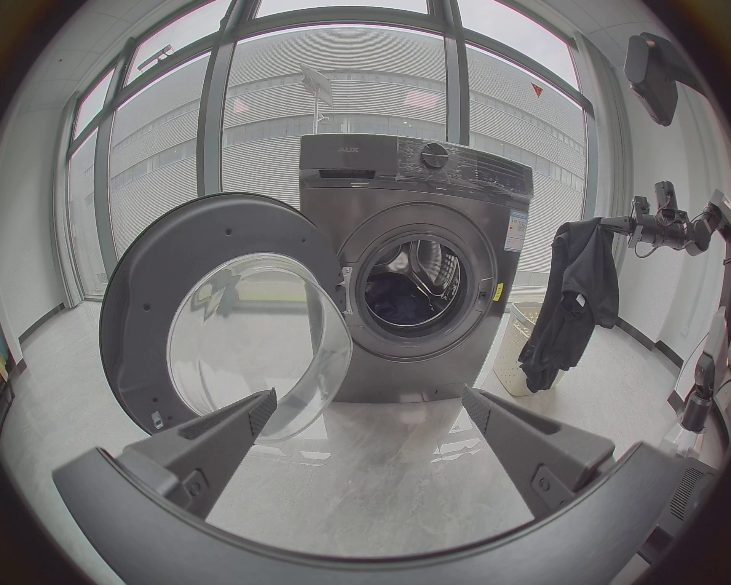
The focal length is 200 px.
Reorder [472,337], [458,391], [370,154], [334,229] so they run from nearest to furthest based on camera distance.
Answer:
[370,154] → [334,229] → [472,337] → [458,391]

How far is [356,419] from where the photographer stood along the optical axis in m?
0.626

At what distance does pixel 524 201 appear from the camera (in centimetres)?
39.6

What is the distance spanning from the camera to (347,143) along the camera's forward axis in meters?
0.356

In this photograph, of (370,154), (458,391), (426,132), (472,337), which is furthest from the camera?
(426,132)

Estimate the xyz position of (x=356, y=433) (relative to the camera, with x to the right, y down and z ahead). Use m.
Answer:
(-0.029, 0.478, 0.575)

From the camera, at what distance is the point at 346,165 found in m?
0.367

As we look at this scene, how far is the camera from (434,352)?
58.5cm

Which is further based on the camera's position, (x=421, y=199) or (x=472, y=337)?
(x=472, y=337)

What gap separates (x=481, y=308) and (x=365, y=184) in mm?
458

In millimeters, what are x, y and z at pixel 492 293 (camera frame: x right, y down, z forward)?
(362, 5, 506)

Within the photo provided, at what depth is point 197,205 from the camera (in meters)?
0.173

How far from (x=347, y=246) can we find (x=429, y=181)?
23.8 centimetres

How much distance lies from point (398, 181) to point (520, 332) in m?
0.721

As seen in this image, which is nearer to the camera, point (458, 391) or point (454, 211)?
point (454, 211)

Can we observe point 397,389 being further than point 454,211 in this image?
Yes

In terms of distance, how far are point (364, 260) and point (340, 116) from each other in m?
1.014

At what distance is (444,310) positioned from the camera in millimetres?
611

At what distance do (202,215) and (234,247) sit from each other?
0.185 ft

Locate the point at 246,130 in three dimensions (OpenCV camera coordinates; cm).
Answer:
(-71.1, -96.7, 86.9)

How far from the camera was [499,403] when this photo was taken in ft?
0.229

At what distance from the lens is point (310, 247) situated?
335mm

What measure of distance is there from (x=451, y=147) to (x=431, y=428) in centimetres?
83.7
